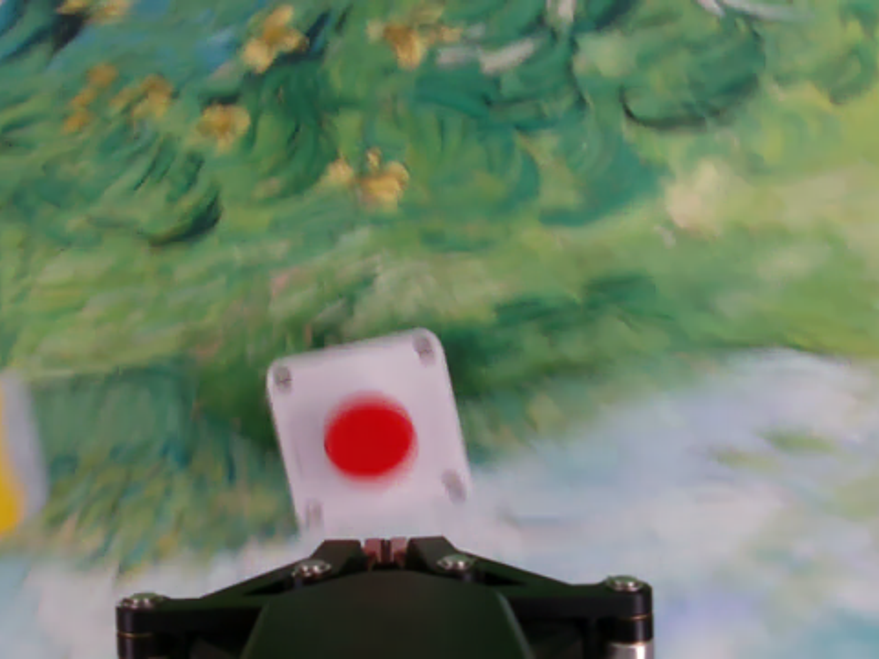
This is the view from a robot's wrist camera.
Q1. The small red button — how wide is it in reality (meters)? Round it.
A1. Approx. 0.03 m

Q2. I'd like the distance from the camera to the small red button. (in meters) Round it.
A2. Approx. 0.32 m

